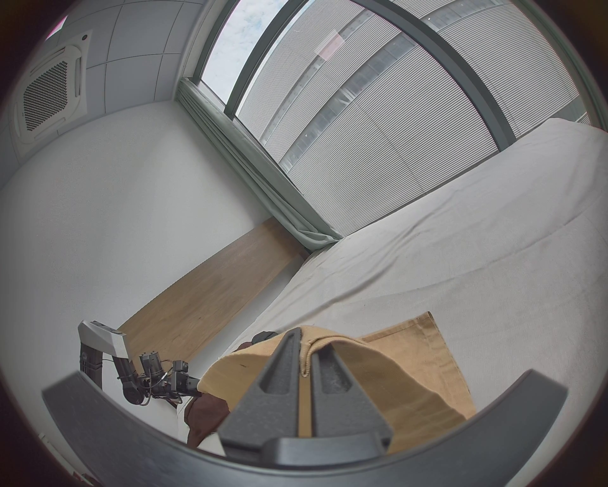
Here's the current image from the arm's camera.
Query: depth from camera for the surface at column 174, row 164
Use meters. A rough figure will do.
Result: ~1.06 m
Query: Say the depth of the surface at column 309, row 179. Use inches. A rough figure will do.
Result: ~46 in
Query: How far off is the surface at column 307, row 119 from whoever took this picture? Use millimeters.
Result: ~966 mm
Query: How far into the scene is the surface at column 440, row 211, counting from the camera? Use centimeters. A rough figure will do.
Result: ~51 cm
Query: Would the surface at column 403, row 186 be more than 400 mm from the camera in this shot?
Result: Yep
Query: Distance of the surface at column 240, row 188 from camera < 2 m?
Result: Yep
